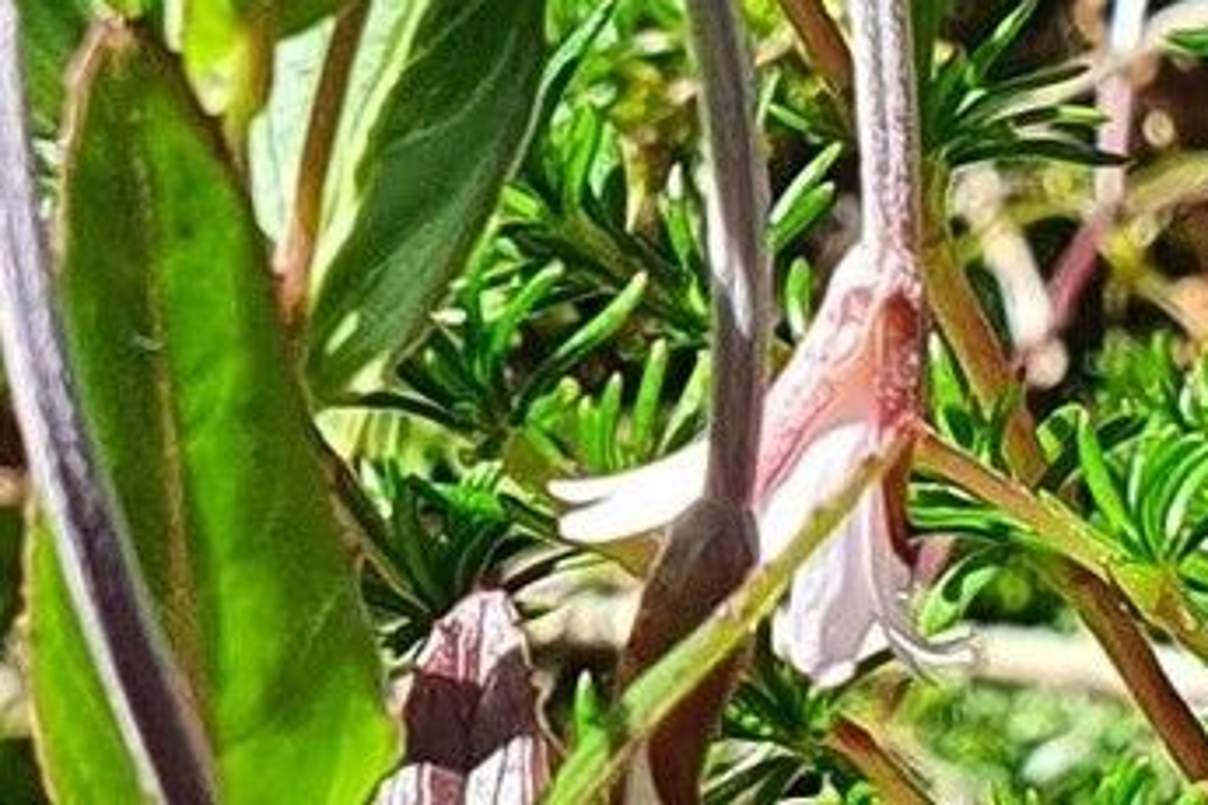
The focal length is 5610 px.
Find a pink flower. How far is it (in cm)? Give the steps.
Position in the image: (810, 467)
Opposite edges: (775, 642), (887, 250)
Size in pixels = sqrt((887 - 775)**2 + (642 - 250)**2) = 408 px
Actual size ~ 1.4 cm
Depth = focal length * actual size / size in pixels = 5610 * 1.4 / 408 = 19.2 cm
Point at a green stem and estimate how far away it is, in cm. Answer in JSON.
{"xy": [1083, 547], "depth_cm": 21.2}
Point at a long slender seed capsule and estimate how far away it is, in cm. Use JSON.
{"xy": [737, 239], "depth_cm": 19.3}
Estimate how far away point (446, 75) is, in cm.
21.4
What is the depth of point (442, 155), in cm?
21.2
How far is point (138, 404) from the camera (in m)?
0.185
